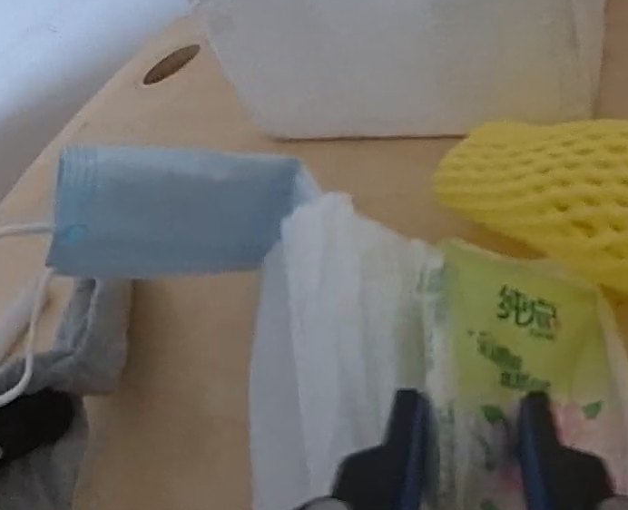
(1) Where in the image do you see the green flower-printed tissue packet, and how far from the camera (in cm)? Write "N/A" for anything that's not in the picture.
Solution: x=524, y=335, 12.6 cm
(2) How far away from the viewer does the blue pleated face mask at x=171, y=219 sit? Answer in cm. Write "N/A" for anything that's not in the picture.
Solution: 17.7
